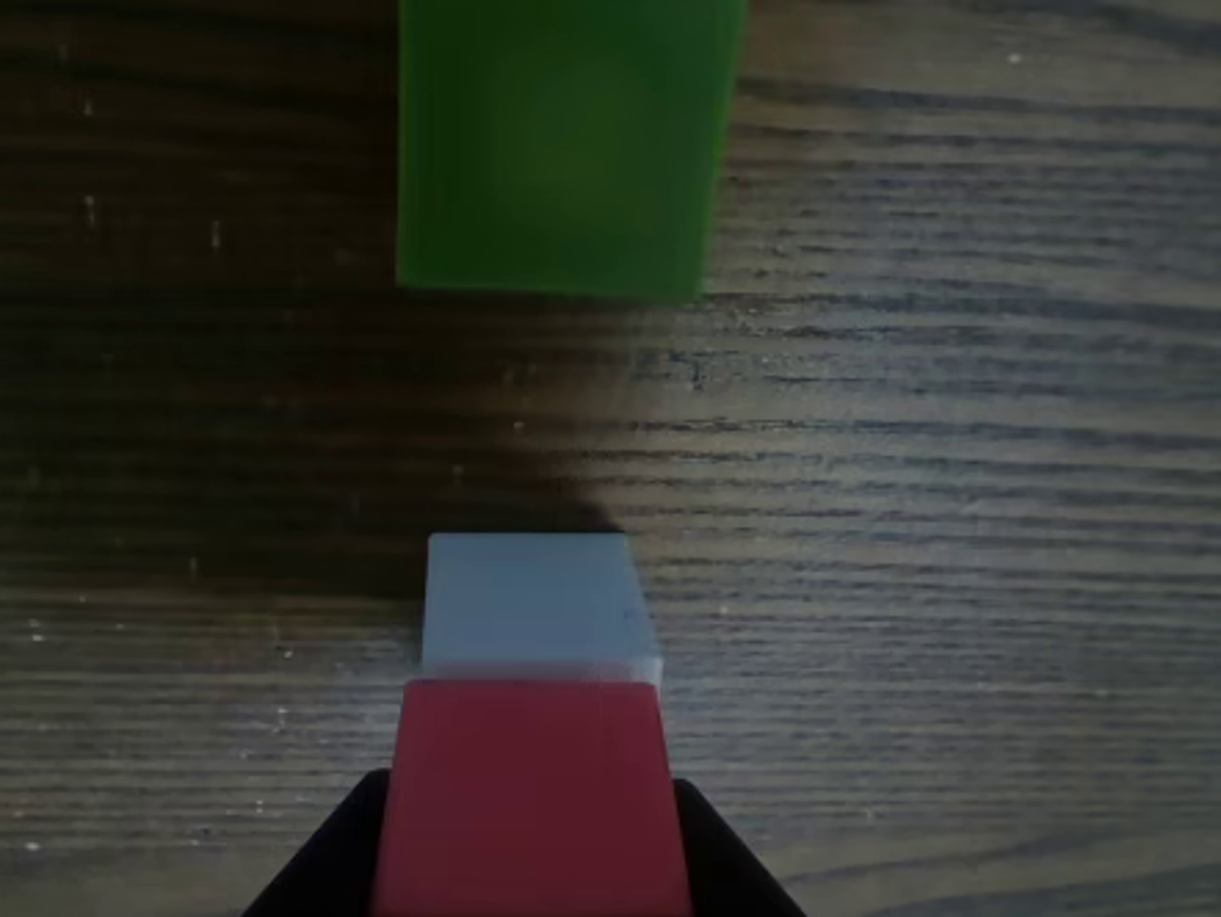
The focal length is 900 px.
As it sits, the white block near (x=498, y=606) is 1.1 inches tall.
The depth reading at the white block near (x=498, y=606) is 4.0 inches.
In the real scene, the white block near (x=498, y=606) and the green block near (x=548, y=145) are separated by 2.1 inches, point to point.
